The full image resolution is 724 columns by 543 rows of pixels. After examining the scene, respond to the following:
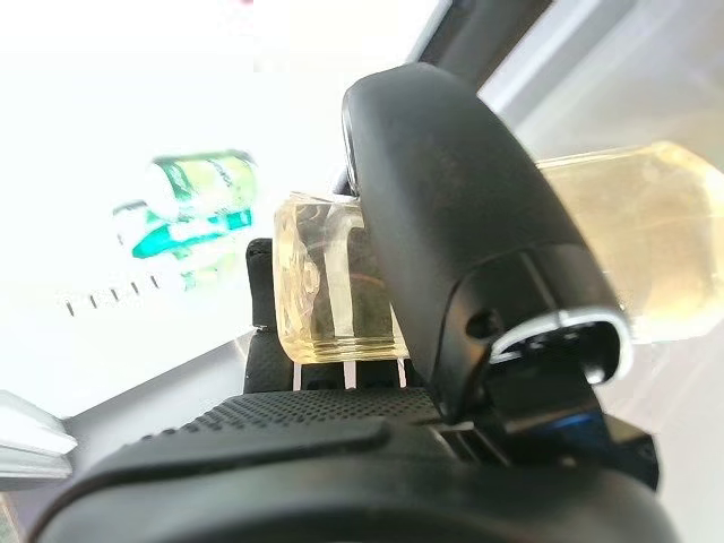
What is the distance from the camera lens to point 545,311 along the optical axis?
0.05 m

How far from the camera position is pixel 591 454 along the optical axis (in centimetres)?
4.8

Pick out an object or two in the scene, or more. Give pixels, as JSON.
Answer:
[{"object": "bottle", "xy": [339, 284]}]

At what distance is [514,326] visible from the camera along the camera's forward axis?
0.05m
